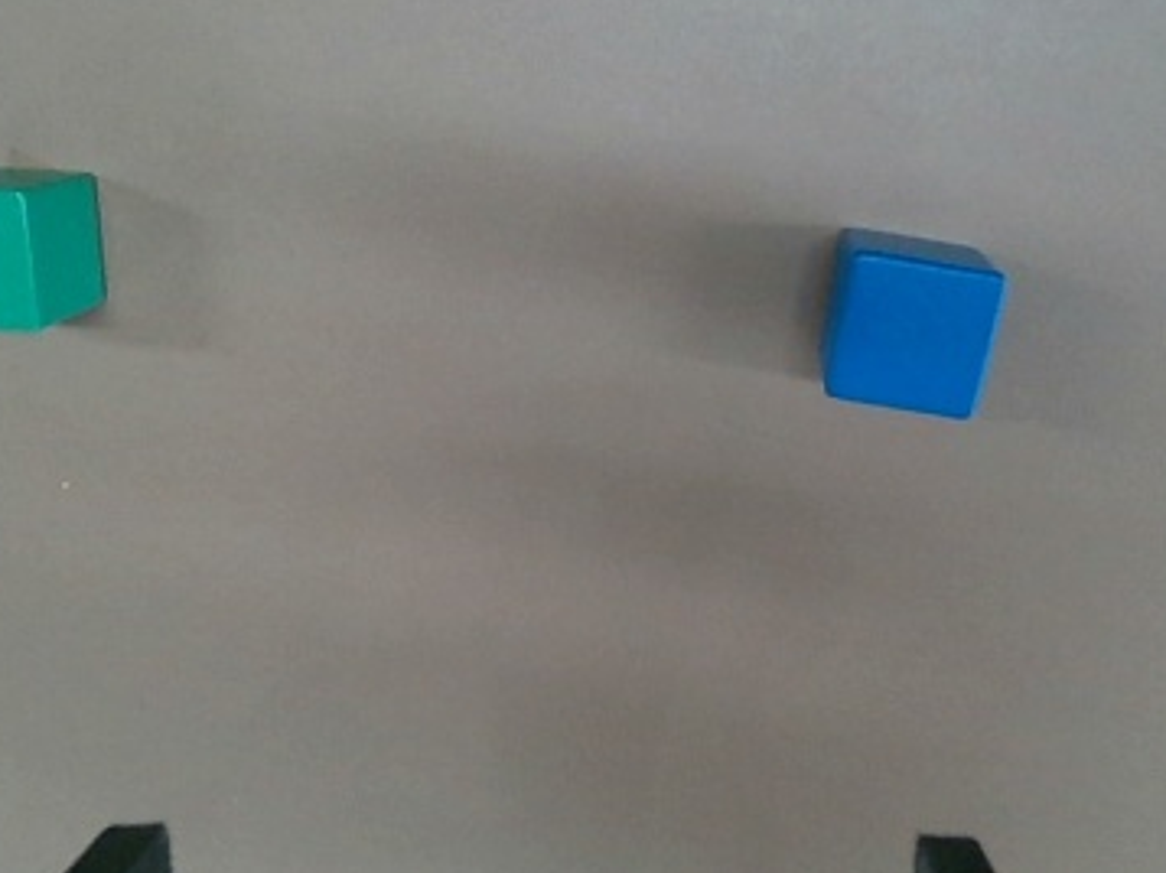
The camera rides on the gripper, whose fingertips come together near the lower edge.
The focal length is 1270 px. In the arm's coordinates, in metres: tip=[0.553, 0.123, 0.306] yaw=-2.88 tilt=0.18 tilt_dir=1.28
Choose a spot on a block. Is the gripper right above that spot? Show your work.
Block: pixel (913, 314)
Spot straight below the gripper: (677, 342)
Gap right in the picture: about 0.077 m
Gap up in the picture: about 0.021 m
Picture right, in the arm's axes = (cos(yaw), sin(yaw)) = (cos(-2.88), sin(-2.88)) = (-0.966, -0.259)
Picture up, in the arm's axes = (-sin(yaw), cos(yaw)) = (0.259, -0.966)
Move = gap right * picture right + gap up * picture up = 0.077 * (-0.966, -0.259) + 0.021 * (0.259, -0.966) = (-0.069, -0.040) m
Goal = tip + move = (0.553, 0.123) + (-0.069, -0.040) = (0.484, 0.083) m
Distance to move = sqrt((-0.069)^2 + (-0.040)^2) = 0.080 m
Lined up (within 0.02 m)? 0.080 >= 0.02, so no
